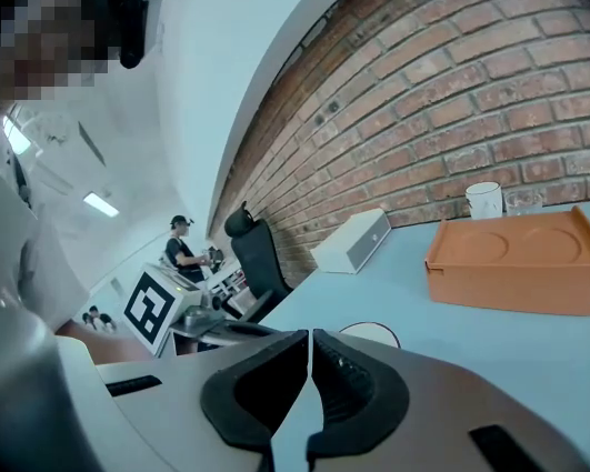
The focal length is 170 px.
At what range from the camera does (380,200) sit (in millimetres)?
508

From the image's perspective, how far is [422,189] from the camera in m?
0.389

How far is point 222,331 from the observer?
14.7cm

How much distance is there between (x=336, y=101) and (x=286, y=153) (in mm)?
328

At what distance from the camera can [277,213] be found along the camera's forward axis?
104.1 cm

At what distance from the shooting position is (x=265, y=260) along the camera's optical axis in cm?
103.2

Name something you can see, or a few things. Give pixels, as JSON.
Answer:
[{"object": "cup", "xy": [369, 330]}, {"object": "white mug", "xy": [483, 200]}]

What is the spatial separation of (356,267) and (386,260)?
0.258 ft

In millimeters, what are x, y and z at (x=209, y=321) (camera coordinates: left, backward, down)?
(94, -159, 90)

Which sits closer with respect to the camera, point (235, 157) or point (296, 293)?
point (296, 293)

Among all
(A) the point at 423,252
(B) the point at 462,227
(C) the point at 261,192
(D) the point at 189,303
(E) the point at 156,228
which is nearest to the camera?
(D) the point at 189,303

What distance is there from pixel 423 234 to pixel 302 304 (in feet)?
1.240

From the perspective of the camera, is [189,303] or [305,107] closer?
[189,303]

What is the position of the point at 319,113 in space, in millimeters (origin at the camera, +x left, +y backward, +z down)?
(-75, -504, -414)

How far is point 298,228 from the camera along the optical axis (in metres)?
0.952

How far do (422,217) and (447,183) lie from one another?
4.81 inches

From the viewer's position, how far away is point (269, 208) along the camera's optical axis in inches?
42.70

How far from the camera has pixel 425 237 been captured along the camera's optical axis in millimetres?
370
